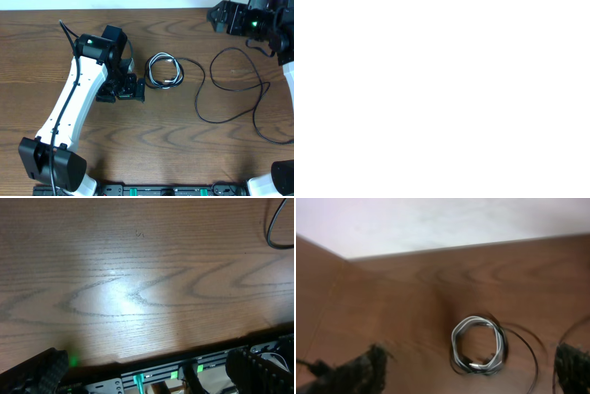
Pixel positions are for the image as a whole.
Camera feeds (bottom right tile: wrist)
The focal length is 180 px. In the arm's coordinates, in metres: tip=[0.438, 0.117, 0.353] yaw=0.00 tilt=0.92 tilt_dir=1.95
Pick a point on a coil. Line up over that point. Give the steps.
Coil: pixel (479, 344)
Where the gripper would land: (536, 370)
Offset right in the image ≈ -0.132 m
Offset up in the image ≈ 0.066 m
Image right, in the arm's axes = (cos(yaw), sin(yaw)) = (cos(0.00), sin(0.00)) = (1.000, 0.000)
Image up, in the arm's axes = (-sin(yaw), cos(yaw)) = (0.000, 1.000)
Move = offset right × image right + offset up × image up = -0.132 × (1.000, 0.000) + 0.066 × (0.000, 1.000) = (-0.132, 0.066) m
Goal = tip + move = (0.438, 0.117) + (-0.132, 0.066) = (0.306, 0.183) m
Length of the move = √((-0.132)² + 0.066²) = 0.148 m
Lined up to begin with (within 0.02 m)? 0.148 ≥ 0.02, so no
